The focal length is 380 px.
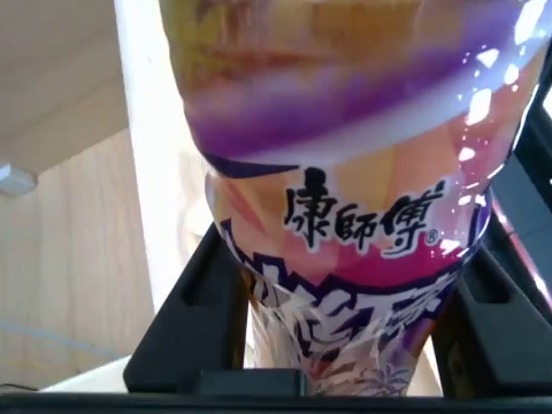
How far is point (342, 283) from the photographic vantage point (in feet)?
0.23

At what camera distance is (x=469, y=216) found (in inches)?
2.49

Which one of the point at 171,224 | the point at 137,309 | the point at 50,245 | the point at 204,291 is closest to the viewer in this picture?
the point at 204,291

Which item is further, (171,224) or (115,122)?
(115,122)

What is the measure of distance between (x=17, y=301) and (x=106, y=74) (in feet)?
2.27

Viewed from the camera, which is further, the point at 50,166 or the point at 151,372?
the point at 50,166

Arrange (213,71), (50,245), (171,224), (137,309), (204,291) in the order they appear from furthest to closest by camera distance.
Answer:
(50,245), (137,309), (171,224), (204,291), (213,71)

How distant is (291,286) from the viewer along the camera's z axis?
7.4 centimetres

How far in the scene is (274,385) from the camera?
6.1 centimetres

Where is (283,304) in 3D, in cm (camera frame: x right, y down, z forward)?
(0.2, 2.0, 7.8)

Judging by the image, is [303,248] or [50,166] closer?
[303,248]

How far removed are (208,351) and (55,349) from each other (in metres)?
1.14

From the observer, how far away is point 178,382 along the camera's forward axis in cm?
6.6

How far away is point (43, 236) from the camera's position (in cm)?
116.0

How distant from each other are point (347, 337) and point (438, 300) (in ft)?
0.07

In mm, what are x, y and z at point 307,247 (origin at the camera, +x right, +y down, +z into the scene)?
(6, 7, 67)

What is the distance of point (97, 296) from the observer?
3.344ft

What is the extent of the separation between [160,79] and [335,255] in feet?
1.54

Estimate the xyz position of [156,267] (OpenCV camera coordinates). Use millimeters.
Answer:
(-99, 51, 322)

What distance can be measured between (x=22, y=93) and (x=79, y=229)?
388 mm

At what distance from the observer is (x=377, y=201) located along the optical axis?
6.0 centimetres

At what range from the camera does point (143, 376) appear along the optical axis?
67 mm

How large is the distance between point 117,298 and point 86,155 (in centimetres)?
50.3
